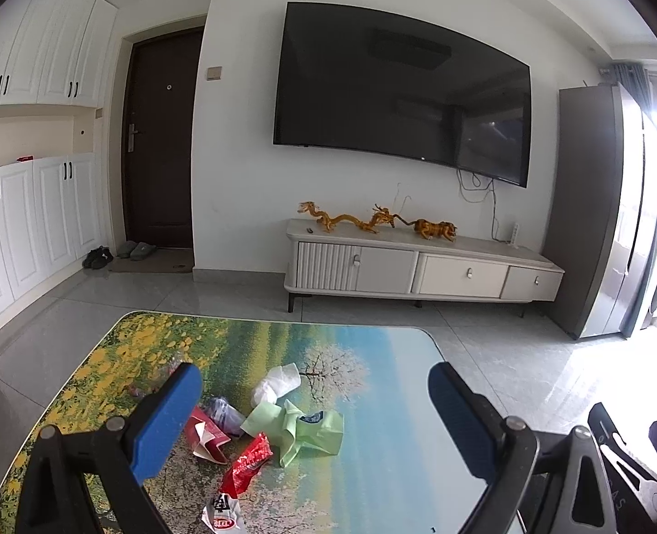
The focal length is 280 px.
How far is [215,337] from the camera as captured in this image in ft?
1.376

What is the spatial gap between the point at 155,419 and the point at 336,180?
1468 millimetres

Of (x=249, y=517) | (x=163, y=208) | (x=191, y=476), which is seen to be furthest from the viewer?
(x=163, y=208)

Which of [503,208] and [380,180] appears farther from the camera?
[503,208]

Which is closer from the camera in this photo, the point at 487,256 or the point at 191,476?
the point at 191,476

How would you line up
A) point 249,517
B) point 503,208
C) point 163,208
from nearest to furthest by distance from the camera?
point 249,517
point 503,208
point 163,208

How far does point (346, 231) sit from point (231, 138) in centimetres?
80.6

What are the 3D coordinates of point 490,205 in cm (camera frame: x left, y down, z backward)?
(-104.0, -40.8, -155.9)

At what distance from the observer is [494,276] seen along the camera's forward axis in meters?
1.406

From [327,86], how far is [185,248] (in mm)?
1692

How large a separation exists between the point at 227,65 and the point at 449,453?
5.835 feet

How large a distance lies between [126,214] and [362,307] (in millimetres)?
2165

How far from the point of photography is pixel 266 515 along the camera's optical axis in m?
0.173

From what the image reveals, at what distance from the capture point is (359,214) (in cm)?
151.3

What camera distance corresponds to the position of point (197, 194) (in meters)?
1.451

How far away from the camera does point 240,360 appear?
0.375m

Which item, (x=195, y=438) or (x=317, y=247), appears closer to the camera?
(x=195, y=438)

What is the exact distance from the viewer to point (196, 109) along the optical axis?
1.275 m

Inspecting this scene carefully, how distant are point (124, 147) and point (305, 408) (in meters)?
2.587

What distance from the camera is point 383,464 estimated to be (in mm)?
238

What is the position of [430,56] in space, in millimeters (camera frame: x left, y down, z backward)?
(-581, -1176, -1159)

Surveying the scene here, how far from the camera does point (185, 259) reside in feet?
6.349

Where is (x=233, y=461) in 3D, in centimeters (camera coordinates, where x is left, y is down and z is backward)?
(9.5, 19.7, -22.4)
